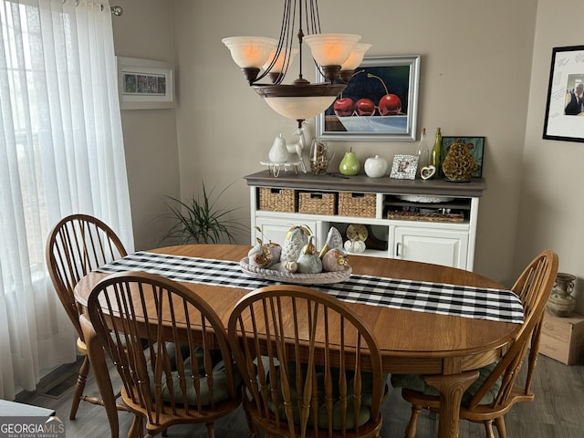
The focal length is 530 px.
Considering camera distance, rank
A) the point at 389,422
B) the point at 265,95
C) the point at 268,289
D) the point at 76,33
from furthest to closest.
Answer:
the point at 76,33 → the point at 389,422 → the point at 265,95 → the point at 268,289

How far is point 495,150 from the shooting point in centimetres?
356

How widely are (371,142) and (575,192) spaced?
135 cm

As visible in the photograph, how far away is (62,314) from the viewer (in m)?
3.02

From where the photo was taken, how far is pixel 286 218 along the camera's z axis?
11.9 feet

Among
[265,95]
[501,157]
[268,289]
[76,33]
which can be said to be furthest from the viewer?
[501,157]

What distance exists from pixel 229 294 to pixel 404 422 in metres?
1.09

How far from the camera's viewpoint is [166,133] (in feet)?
13.5

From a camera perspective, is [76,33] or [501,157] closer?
[76,33]

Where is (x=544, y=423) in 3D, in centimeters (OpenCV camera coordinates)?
(120, 97, 251)

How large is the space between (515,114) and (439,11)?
2.78ft

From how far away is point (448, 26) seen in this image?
138 inches

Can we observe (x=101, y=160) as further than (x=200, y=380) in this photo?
Yes

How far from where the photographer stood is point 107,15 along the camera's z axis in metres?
3.14

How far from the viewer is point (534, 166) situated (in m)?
3.46

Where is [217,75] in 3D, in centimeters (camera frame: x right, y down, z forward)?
(-57, -111, 406)

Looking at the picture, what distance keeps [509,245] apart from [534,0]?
159 centimetres

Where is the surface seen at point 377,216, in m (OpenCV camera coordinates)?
(0.56, -0.01, 3.45)

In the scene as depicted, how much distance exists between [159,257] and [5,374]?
3.14ft

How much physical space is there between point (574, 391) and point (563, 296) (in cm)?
57

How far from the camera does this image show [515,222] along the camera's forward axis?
142 inches

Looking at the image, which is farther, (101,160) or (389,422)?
(101,160)

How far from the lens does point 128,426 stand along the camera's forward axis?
2467mm
